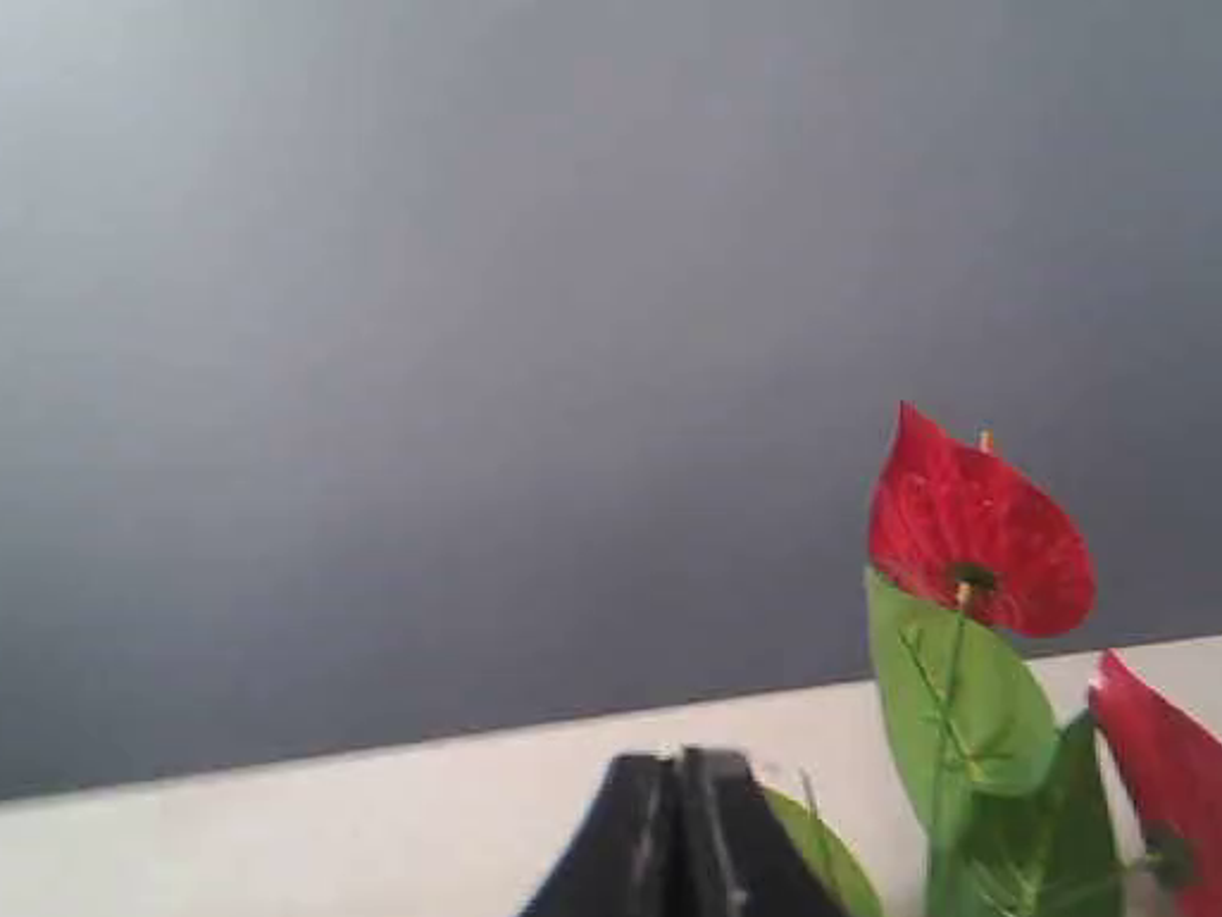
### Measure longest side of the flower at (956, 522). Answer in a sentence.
Tip to tip, the flower at (956, 522) measures about 10.0 cm.

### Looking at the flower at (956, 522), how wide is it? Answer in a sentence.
The width of the flower at (956, 522) is 6.1 cm.

